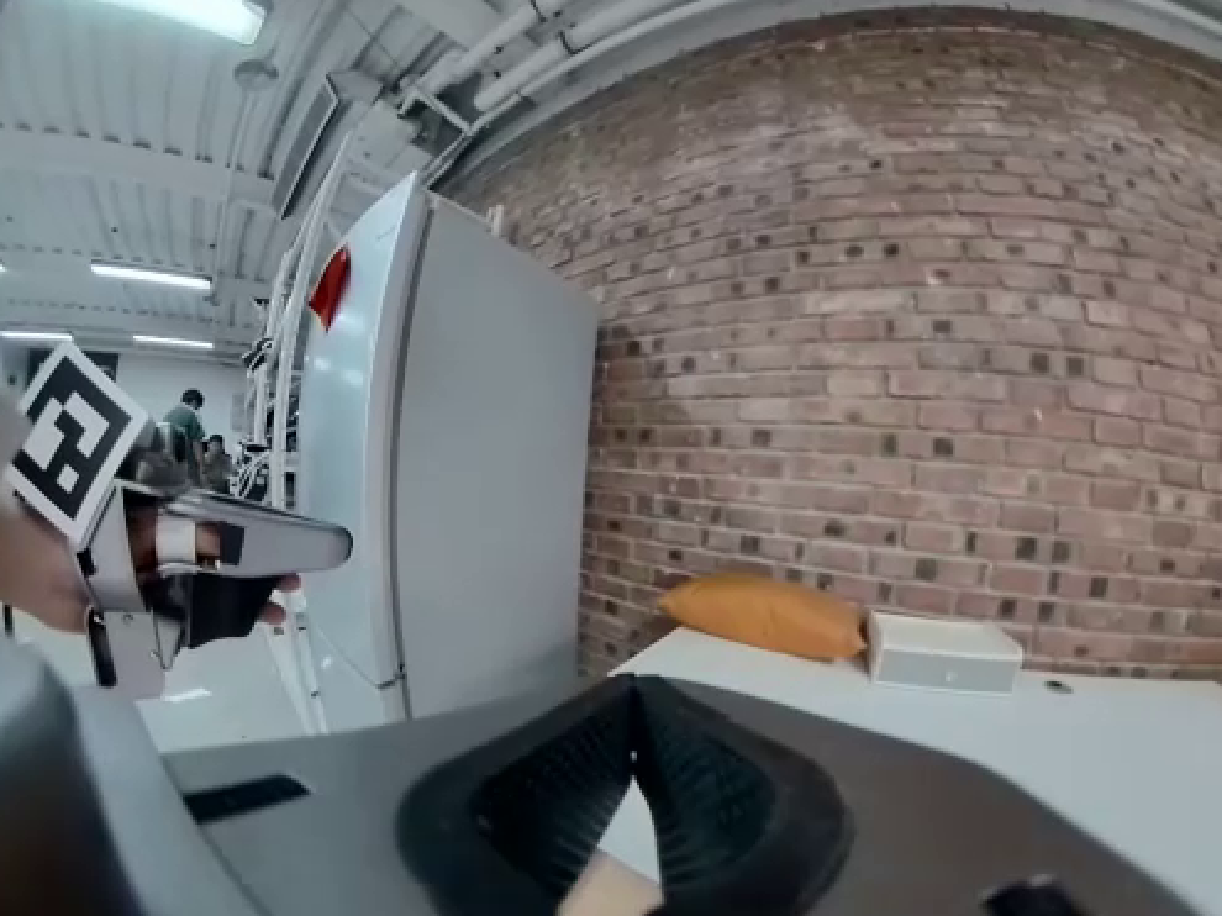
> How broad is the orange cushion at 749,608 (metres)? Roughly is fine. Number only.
0.12
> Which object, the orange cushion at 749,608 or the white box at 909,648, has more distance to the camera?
orange cushion
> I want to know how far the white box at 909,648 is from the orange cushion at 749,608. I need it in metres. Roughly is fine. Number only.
0.28
